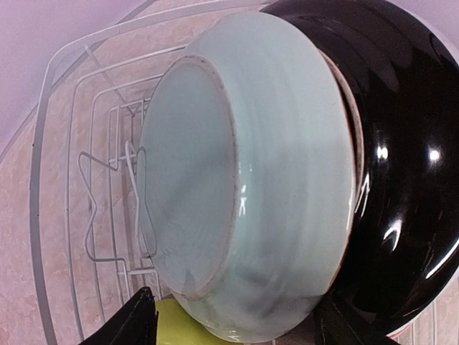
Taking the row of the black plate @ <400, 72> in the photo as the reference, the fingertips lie below it.
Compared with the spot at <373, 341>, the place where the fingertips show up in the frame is higher.
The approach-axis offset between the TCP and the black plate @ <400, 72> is 2 cm.
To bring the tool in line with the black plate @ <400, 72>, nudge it right.
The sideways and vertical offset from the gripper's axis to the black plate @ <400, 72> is 6 cm to the right and 9 cm up.
